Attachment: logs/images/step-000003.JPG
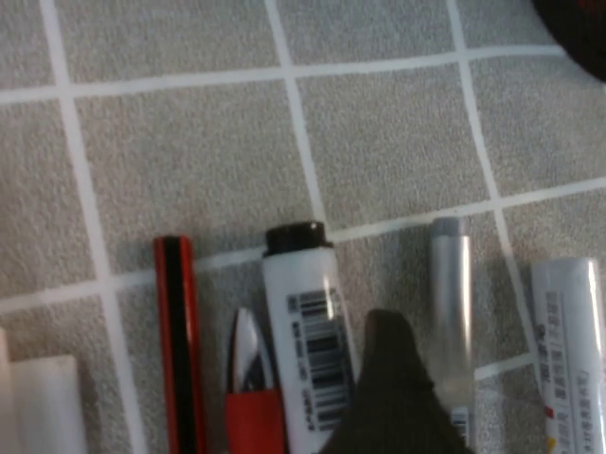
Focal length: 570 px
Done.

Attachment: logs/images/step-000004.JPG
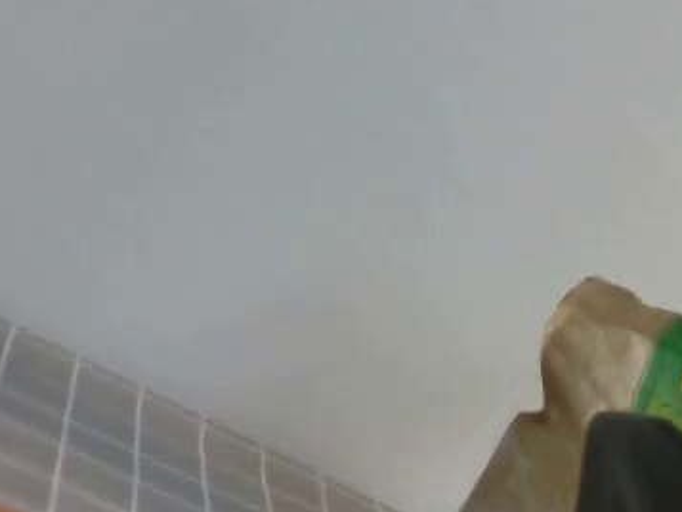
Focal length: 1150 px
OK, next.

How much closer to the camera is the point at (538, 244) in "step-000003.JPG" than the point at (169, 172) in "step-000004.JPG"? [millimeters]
626 millimetres
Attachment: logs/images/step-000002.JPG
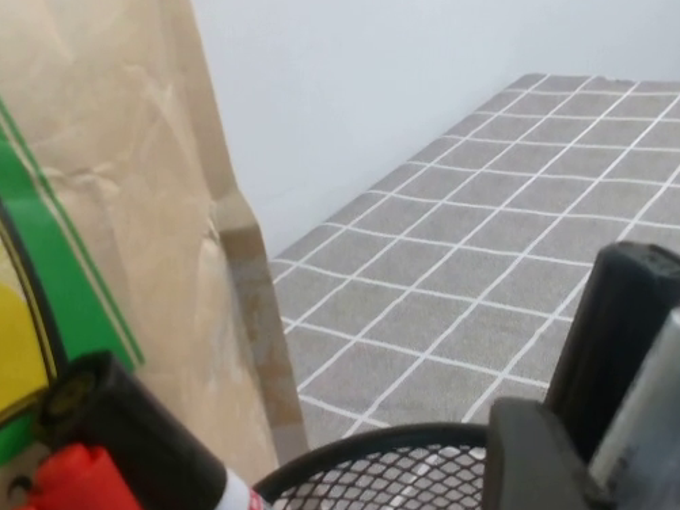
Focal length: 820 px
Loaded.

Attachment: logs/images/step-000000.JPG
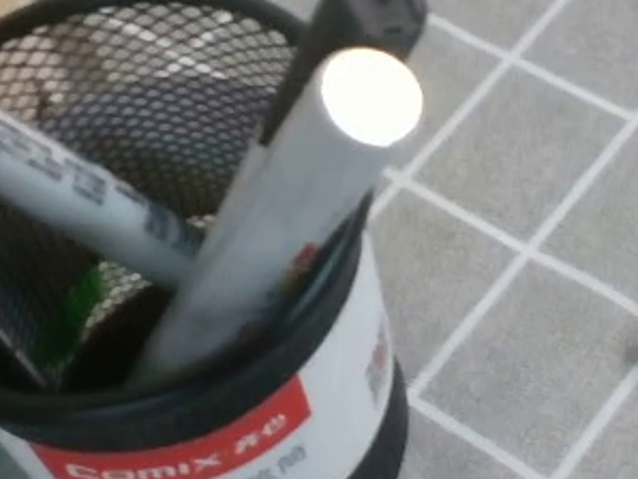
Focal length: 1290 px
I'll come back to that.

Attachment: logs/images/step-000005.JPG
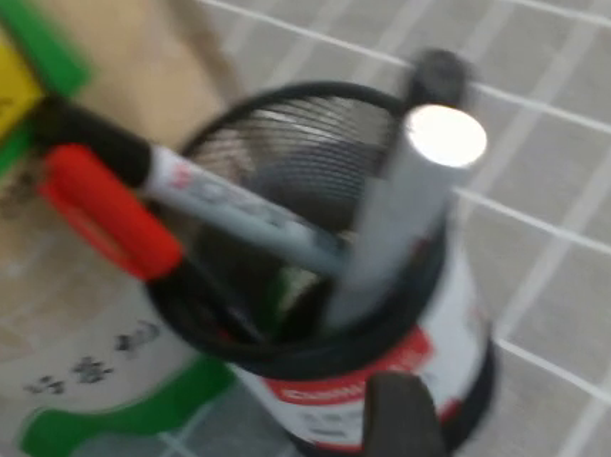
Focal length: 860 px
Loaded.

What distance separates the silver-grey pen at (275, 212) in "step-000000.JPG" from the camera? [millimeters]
Approx. 189 millimetres
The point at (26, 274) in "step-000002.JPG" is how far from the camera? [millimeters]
Approx. 131 millimetres
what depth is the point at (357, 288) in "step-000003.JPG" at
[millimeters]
Approx. 135 millimetres
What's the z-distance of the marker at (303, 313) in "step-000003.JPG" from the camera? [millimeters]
Approx. 119 millimetres
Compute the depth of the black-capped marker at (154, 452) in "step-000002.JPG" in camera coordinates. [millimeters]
Approx. 120 millimetres
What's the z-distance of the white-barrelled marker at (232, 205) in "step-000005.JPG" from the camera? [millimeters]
Approx. 251 millimetres
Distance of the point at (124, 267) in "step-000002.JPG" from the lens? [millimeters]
Approx. 147 millimetres
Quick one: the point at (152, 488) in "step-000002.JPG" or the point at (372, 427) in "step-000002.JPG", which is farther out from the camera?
The point at (372, 427) in "step-000002.JPG"
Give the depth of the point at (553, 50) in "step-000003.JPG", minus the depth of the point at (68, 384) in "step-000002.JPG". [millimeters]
36 millimetres
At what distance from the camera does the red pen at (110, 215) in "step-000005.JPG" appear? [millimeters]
Approx. 211 millimetres
